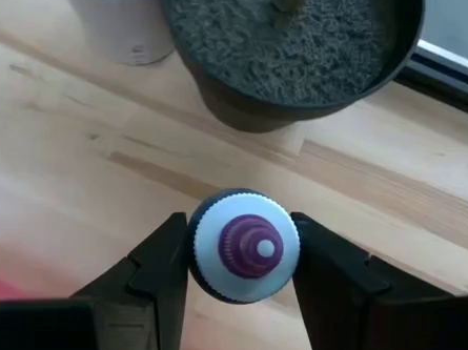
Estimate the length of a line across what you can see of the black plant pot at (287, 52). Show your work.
Actual size ~ 10.1 cm
Edge pixels: (180, 55), (408, 55)
Size in pixels = 408 - 180 = 228 px
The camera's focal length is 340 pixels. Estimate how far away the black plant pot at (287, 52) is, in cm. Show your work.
Distance = focal length * actual size / size in pixels = 340 * 10.1 / 228 = 15.1 cm
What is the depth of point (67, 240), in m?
0.216
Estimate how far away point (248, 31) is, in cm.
16.1
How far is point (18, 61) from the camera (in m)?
0.238
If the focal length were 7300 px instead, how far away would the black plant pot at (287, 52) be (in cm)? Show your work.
Distance = focal length * actual size / size in pixels = 7300 * 10.1 / 228 = 323.4 cm
